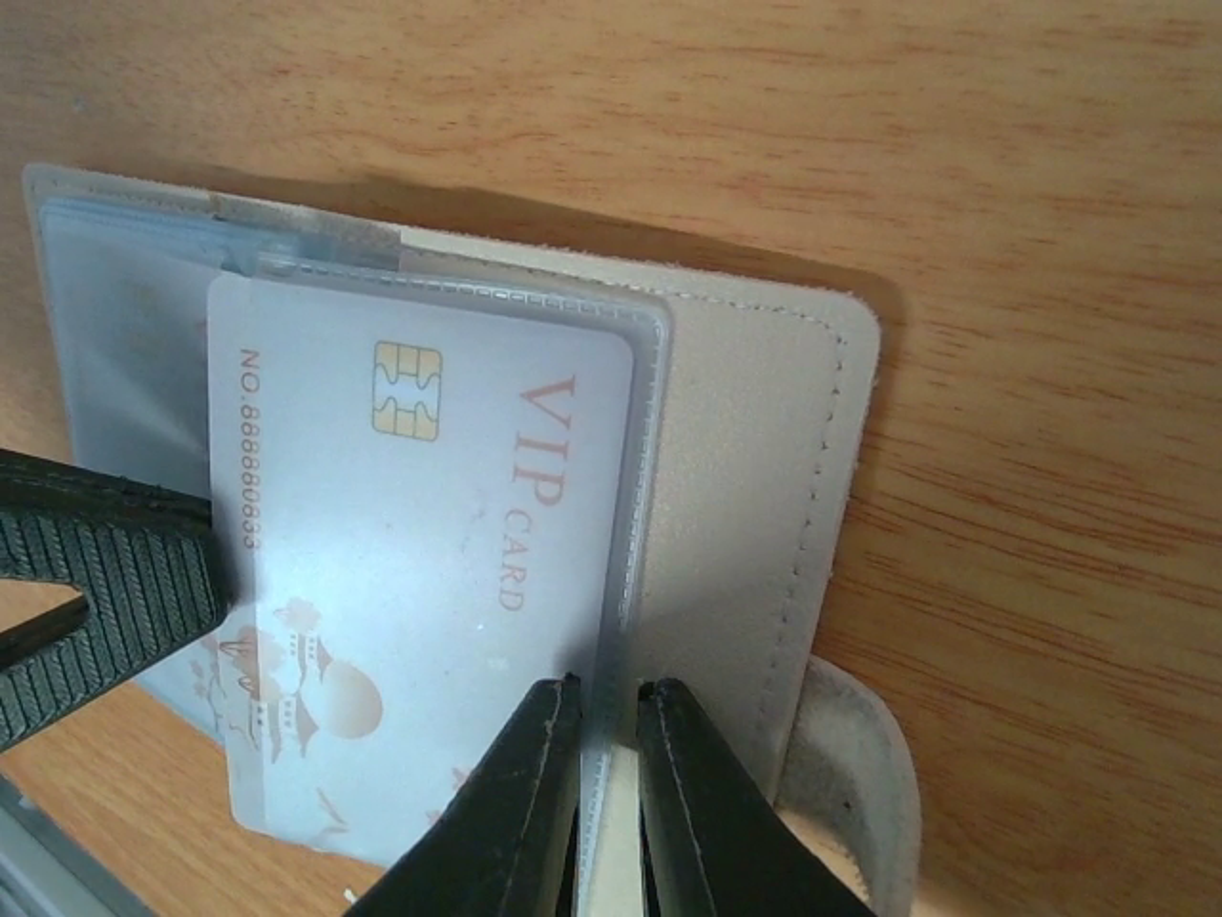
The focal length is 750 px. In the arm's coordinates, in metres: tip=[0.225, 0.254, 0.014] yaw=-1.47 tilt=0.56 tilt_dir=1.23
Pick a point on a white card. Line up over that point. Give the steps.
White card: pixel (417, 457)
Spot straight below the gripper: (610, 719)
Offset right in the picture ≈ -0.024 m
Offset up in the picture ≈ 0.033 m
Picture right, in the arm's axes = (cos(yaw), sin(yaw)) = (cos(-1.47), sin(-1.47)) = (0.101, -0.995)
Picture up, in the arm's axes = (-sin(yaw), cos(yaw)) = (0.995, 0.101)
Move = offset right × picture right + offset up × picture up = -0.024 × (0.101, -0.995) + 0.033 × (0.995, 0.101) = (0.030, 0.027) m
New position = tip + move = (0.225, 0.254) + (0.030, 0.027) = (0.255, 0.281) m
Distance to move = √(0.030² + 0.027²) = 0.040 m
Lined up already (within 0.02 m)? 0.040 ≥ 0.02, so no
